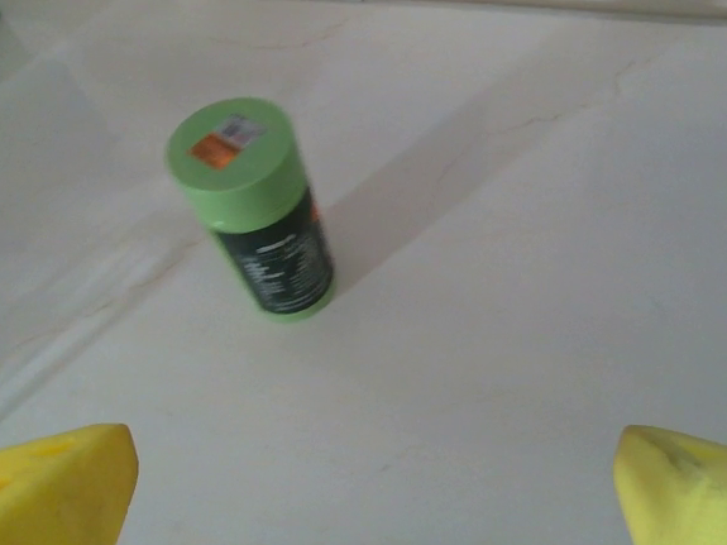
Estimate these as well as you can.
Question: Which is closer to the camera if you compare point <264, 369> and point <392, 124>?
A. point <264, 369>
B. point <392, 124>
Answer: A. point <264, 369>

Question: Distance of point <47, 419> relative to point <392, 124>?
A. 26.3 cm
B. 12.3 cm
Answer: A. 26.3 cm

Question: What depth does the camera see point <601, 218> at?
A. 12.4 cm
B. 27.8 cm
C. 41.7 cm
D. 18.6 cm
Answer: B. 27.8 cm

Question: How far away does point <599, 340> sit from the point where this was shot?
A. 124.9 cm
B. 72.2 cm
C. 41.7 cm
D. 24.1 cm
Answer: D. 24.1 cm

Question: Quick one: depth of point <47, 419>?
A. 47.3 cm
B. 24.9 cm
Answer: B. 24.9 cm

